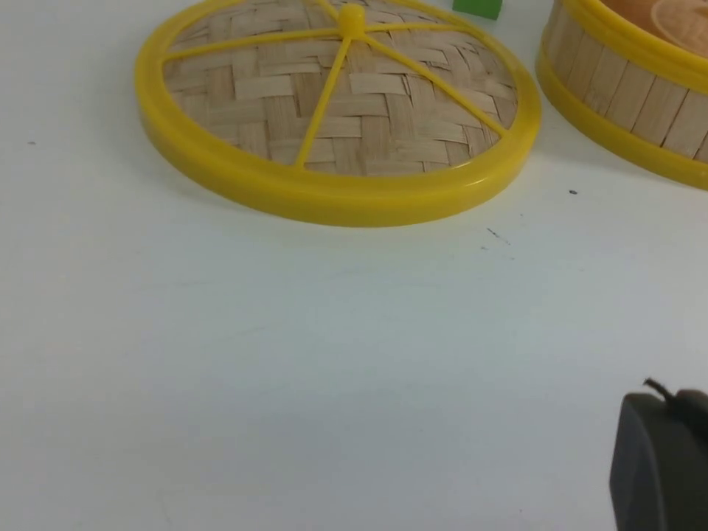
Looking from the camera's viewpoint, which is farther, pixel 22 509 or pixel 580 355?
pixel 580 355

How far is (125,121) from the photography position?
0.352 m

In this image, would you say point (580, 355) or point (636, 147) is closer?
point (580, 355)

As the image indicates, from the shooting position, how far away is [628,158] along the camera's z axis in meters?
0.376

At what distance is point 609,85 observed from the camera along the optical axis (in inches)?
14.50

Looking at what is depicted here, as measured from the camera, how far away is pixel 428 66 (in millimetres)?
360

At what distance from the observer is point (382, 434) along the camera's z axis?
230mm

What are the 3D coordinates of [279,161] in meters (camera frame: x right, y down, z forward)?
(-0.034, -0.048, 0.309)

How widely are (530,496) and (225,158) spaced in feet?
0.637

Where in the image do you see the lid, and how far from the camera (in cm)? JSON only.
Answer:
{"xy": [338, 111], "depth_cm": 32.8}

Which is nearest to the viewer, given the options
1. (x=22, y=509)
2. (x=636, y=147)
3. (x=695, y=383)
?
(x=22, y=509)

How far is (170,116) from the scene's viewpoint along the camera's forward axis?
1.069ft

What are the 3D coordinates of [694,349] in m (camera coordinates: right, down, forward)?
(0.145, 0.036, 0.274)

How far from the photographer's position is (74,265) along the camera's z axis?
0.277 metres

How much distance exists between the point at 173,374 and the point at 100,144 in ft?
0.483

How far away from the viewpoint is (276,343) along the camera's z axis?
25.6 cm

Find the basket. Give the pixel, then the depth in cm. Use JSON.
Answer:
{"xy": [702, 125], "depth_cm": 34.3}

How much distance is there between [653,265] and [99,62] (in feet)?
1.046
